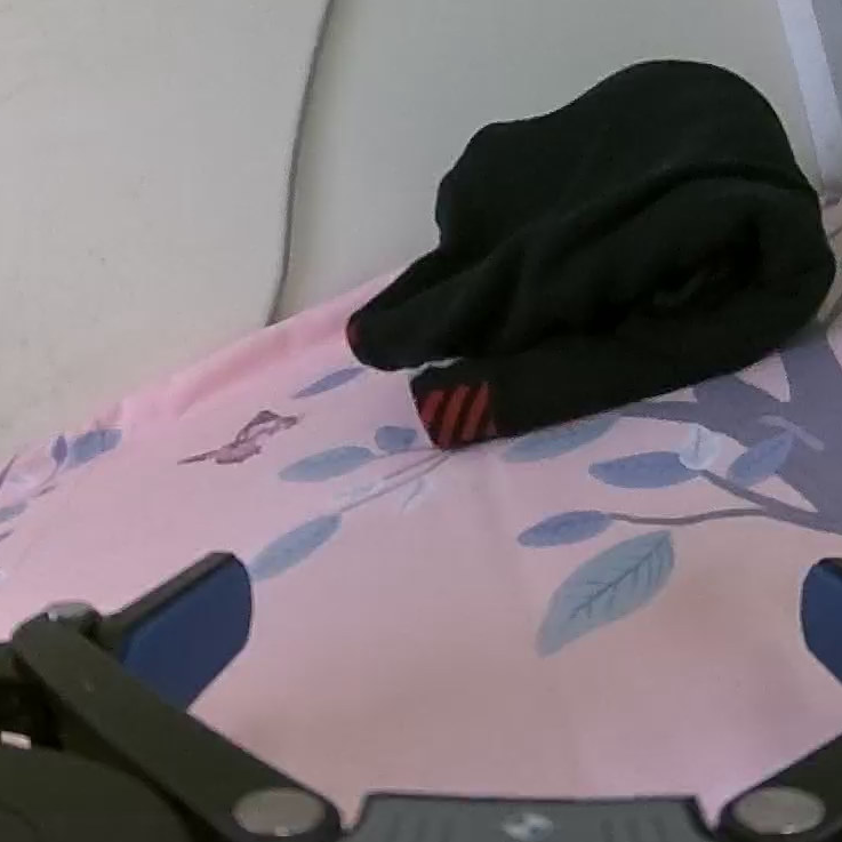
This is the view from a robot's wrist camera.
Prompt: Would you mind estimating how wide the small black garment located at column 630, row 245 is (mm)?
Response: About 191 mm

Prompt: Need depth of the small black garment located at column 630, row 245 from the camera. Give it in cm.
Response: About 28.9 cm

